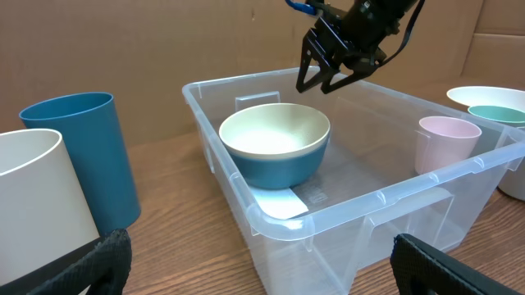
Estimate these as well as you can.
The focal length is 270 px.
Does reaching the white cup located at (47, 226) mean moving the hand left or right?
left
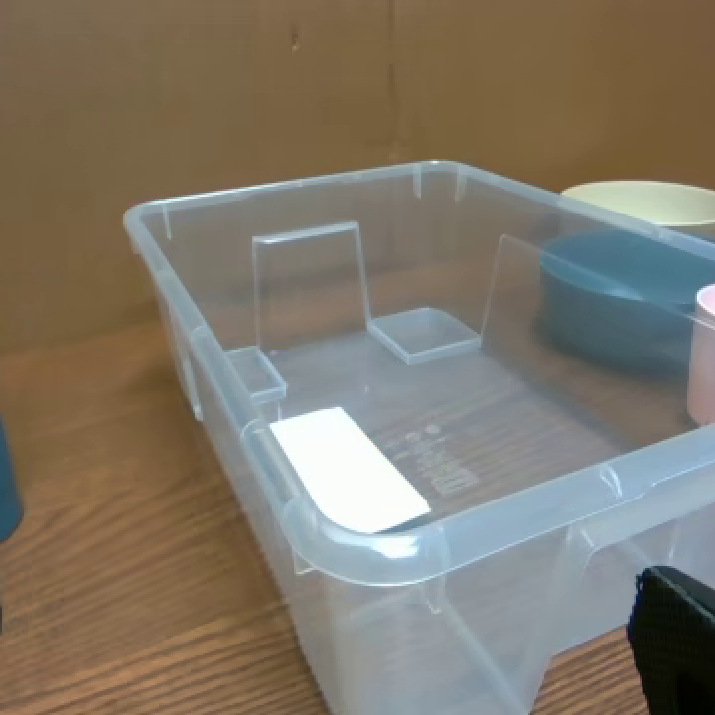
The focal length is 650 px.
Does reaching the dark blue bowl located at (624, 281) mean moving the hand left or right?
right
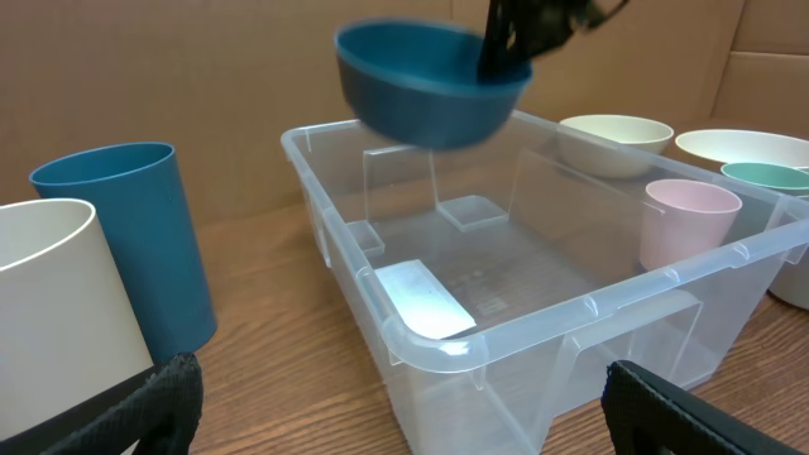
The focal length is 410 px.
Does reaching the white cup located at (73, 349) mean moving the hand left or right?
left
